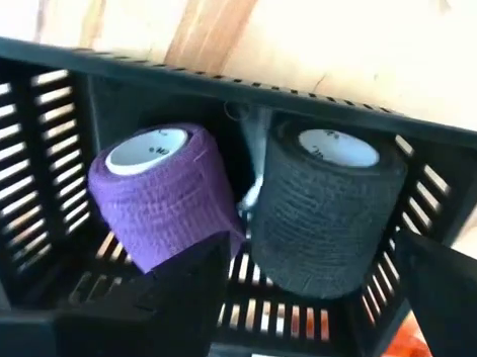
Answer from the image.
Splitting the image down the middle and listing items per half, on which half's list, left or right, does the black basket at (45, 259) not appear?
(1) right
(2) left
1
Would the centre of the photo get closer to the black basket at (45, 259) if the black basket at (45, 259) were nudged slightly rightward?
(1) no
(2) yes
2
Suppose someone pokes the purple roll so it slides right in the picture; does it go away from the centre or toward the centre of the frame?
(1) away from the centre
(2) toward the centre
2
